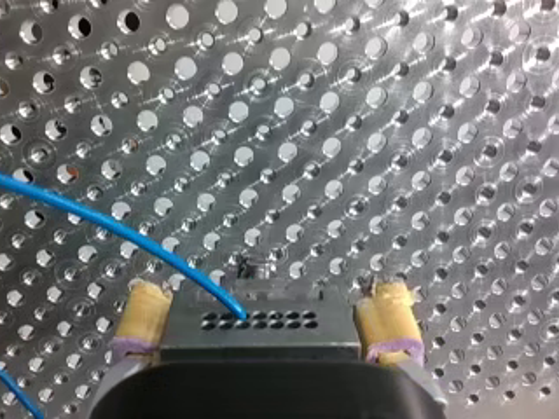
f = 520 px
In the real scene, the surface at (170, 201) and the surface at (519, 102) are separated by 16 centimetres, point to point.
The surface at (112, 21) has a depth from the camera of 21 centimetres.
A string stretched from the surface at (63, 336) to the surface at (135, 39) would measure 15 centimetres.
Going straight from the surface at (70, 229) to the surface at (374, 247) covers 14 centimetres.
In this image, the depth of the surface at (519, 102) is roughly 24 centimetres.
The distance between the lens and the surface at (170, 201) is 24 centimetres.
